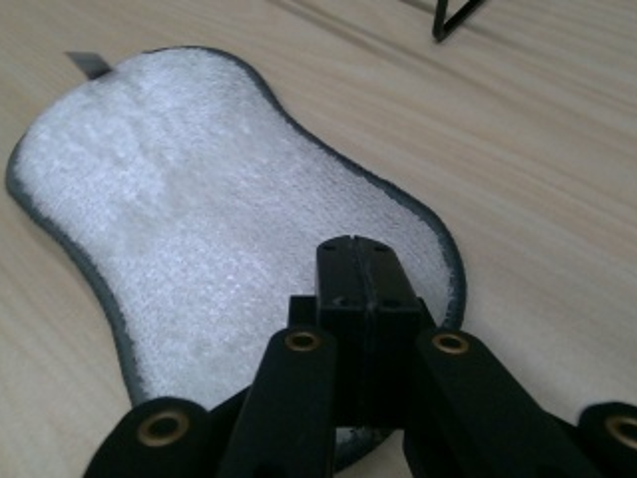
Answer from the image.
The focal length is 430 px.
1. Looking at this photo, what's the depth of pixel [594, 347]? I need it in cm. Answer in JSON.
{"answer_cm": 12.2}
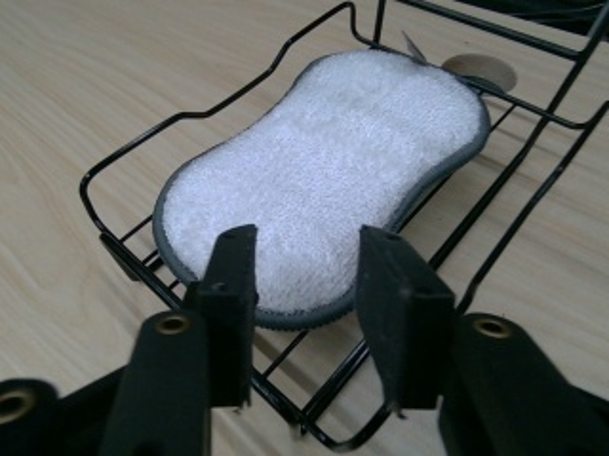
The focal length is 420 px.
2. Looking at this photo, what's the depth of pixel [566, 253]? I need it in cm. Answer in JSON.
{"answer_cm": 20.9}
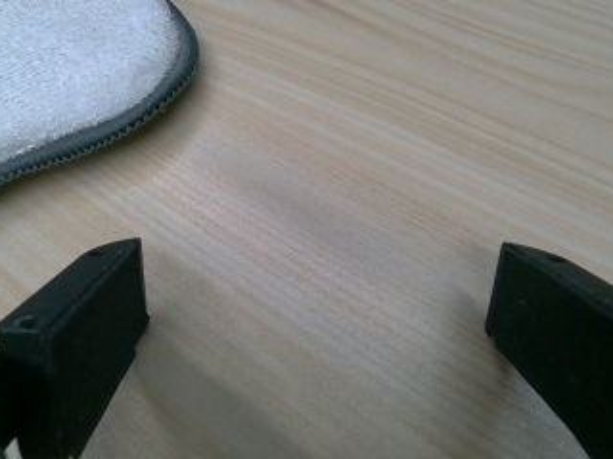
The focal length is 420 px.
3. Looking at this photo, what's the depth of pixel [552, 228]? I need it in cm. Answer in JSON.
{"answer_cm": 12.1}
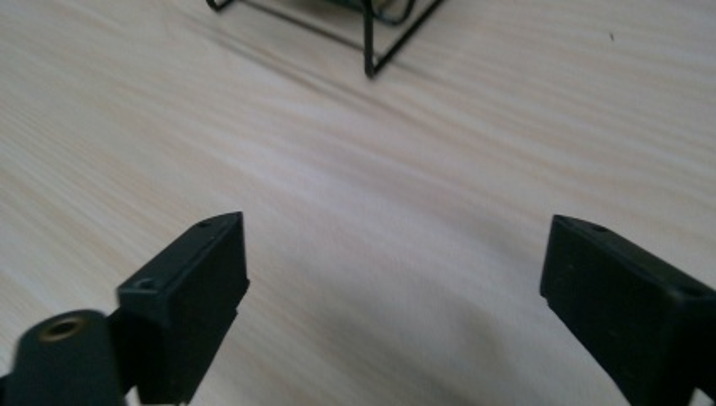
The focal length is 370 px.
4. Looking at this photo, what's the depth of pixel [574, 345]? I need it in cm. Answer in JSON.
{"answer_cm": 12.0}
